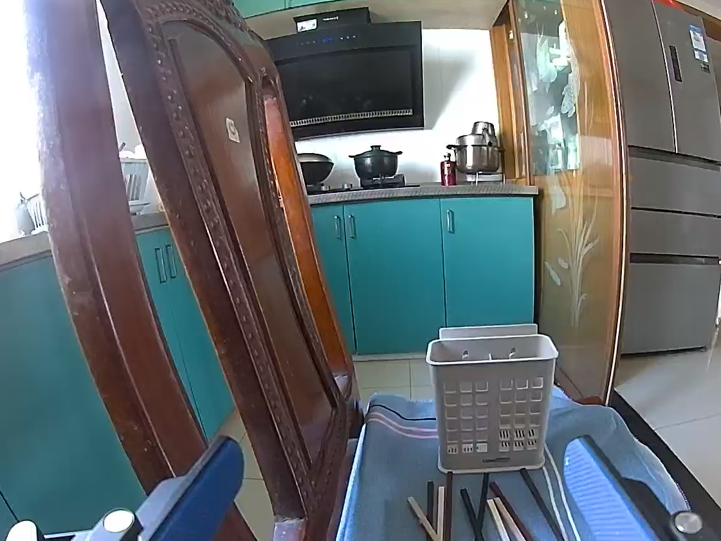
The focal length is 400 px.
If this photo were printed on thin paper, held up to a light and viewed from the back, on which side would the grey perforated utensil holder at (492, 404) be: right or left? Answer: left
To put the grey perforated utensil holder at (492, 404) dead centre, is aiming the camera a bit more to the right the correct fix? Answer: yes
